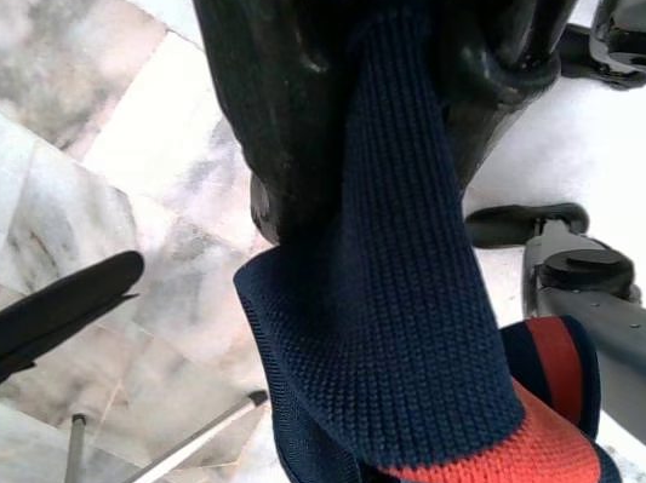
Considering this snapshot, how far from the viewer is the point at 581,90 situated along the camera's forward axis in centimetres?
67.8

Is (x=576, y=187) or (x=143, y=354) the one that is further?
(x=143, y=354)

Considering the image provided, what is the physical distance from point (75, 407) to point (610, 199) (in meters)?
1.08

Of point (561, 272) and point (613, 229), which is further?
point (613, 229)

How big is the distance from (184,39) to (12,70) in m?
0.34

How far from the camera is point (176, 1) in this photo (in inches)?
31.14

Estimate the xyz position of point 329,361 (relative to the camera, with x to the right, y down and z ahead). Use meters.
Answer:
(0.001, 0.015, 0.061)

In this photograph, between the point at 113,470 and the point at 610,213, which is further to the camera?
the point at 113,470

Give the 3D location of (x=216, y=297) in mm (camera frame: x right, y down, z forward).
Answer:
(-195, 102, 908)

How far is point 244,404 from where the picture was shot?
933 millimetres

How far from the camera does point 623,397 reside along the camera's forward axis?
29.2cm

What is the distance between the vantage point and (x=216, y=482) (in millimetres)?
1023

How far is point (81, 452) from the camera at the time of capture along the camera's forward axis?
94.0cm

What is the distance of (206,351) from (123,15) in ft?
1.99

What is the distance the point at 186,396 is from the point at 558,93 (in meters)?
0.85

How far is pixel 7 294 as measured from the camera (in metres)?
1.01

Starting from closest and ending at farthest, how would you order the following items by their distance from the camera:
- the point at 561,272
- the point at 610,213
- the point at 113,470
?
the point at 561,272 → the point at 610,213 → the point at 113,470

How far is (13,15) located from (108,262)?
476 millimetres

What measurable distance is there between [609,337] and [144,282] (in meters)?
0.81

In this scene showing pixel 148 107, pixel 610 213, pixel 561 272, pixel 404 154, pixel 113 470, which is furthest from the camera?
pixel 113 470

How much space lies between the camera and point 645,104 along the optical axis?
2.174 feet

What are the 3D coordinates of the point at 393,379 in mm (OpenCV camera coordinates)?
(8, 16, 57)

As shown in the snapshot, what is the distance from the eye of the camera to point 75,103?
0.87 metres
